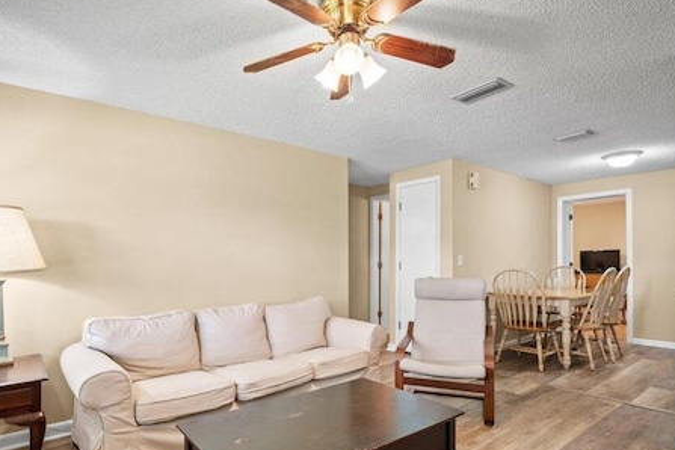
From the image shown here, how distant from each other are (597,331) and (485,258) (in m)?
1.41

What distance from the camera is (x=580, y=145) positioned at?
162 inches

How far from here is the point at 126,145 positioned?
9.30 feet

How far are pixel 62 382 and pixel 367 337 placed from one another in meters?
2.19

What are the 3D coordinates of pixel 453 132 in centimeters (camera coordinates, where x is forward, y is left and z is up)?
(363, -100, 79)

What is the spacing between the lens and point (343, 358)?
2.90 meters

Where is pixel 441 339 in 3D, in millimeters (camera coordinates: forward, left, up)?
(3304, -863, -970)

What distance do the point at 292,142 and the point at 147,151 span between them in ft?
4.32

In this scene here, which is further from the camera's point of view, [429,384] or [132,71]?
[429,384]

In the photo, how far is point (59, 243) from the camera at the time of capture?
2.50 m

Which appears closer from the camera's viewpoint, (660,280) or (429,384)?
(429,384)

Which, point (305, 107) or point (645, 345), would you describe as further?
point (645, 345)

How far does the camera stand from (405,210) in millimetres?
4974

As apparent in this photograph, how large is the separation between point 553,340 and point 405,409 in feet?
11.3

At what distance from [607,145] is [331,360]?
11.3ft

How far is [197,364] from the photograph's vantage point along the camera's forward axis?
8.56 feet

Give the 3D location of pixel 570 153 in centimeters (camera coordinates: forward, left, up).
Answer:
(440, -240, 72)

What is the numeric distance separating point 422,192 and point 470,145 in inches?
35.4

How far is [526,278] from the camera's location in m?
5.41

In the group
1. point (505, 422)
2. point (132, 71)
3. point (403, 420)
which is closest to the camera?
point (403, 420)

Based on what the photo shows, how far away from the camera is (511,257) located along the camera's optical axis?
212 inches

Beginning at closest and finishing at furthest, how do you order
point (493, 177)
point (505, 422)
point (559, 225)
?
point (505, 422) < point (493, 177) < point (559, 225)

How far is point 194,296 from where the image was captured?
308 centimetres
